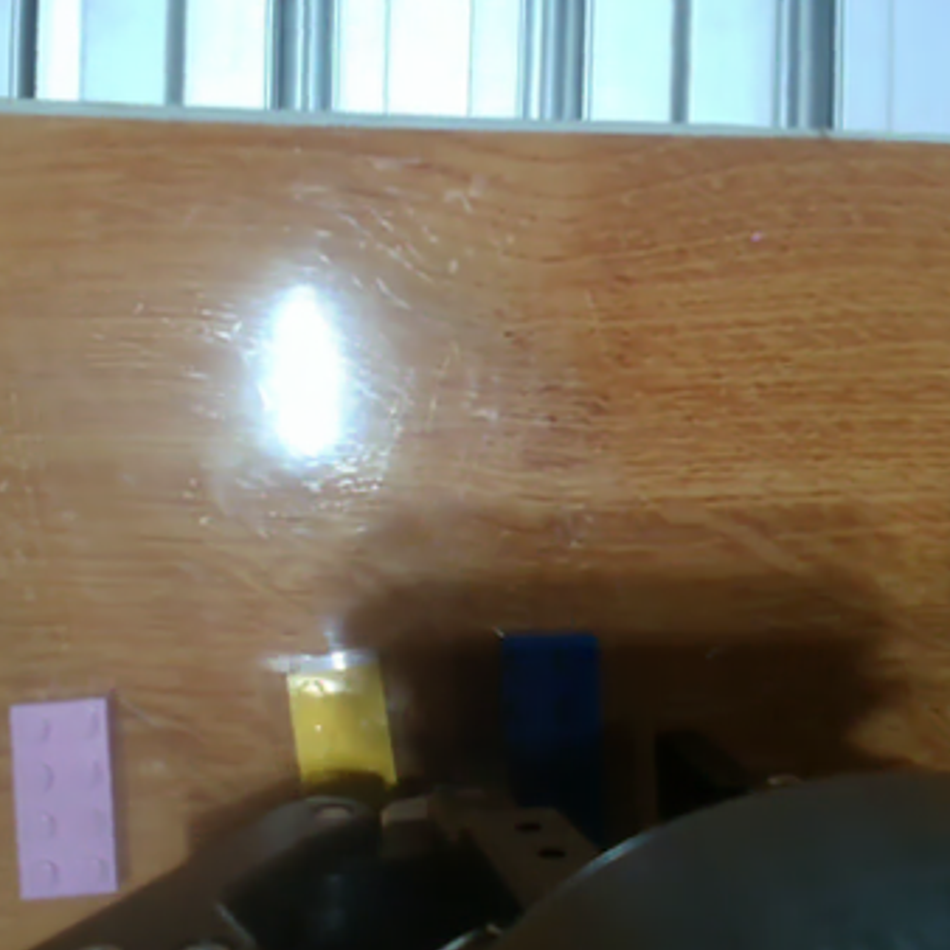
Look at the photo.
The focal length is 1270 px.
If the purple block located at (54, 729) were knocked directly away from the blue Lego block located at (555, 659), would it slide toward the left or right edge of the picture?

left

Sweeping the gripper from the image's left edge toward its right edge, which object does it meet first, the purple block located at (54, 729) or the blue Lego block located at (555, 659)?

the purple block

